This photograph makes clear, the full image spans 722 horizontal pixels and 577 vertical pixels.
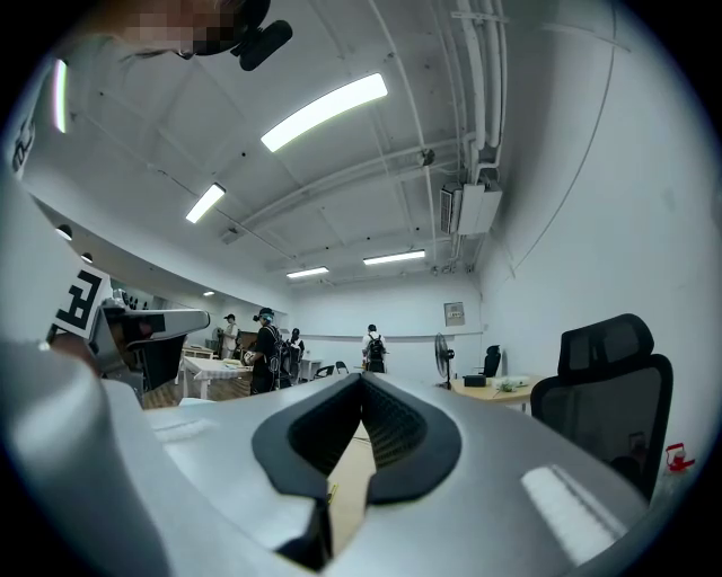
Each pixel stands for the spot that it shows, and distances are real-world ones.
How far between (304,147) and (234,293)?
12.549ft

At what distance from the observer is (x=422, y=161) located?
141.5 centimetres

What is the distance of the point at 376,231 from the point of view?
3.491 m

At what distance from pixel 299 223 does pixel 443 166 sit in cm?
282.0

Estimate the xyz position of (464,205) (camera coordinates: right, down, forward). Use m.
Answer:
(1.388, -1.101, 1.948)

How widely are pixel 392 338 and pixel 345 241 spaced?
275.8cm

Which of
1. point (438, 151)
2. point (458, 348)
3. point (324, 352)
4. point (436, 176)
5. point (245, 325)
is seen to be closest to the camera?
point (438, 151)

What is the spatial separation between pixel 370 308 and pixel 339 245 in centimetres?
199.1

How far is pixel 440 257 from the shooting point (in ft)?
13.035

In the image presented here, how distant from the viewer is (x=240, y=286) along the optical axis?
403.8 cm

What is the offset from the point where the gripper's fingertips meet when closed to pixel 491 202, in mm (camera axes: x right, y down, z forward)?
(1736, -1185, 1680)

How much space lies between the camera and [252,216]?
9.573 ft

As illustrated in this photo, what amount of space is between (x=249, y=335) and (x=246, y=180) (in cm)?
576.5

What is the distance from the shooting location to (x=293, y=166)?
214.9cm

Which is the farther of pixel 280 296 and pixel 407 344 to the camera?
pixel 280 296

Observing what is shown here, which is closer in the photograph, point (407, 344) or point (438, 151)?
point (438, 151)

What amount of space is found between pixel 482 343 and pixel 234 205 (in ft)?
20.561

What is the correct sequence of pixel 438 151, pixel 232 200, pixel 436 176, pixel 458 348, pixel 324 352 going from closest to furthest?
1. pixel 438 151
2. pixel 436 176
3. pixel 232 200
4. pixel 458 348
5. pixel 324 352

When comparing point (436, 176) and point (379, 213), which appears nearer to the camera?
point (436, 176)

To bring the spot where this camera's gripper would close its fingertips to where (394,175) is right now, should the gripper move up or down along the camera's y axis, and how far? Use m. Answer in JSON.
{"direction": "up", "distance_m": 1.643}

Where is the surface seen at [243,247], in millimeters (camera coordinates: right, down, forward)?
(-3232, -1105, 4065)

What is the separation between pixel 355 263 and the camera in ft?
14.737

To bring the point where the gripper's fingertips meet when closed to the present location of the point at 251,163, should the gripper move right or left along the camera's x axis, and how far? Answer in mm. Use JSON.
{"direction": "left", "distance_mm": 1708}

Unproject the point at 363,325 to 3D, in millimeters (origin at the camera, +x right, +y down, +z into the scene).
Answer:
(85, 1075, 4766)

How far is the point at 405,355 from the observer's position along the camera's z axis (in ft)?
13.548

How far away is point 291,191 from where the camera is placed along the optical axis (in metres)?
2.597

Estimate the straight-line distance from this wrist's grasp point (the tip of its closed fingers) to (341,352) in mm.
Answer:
5116
